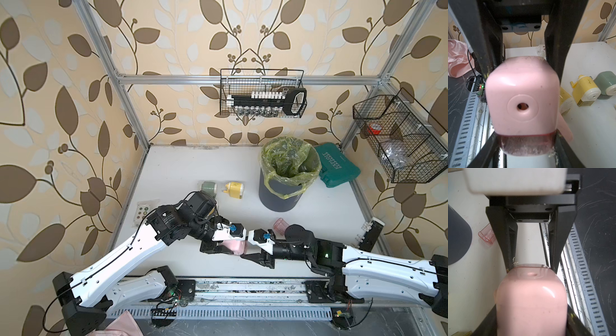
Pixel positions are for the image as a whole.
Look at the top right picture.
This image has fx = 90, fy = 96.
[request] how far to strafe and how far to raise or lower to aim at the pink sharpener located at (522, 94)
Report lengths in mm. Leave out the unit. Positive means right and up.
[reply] [-3, +54]
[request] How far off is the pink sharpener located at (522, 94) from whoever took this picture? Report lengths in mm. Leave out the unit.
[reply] 62
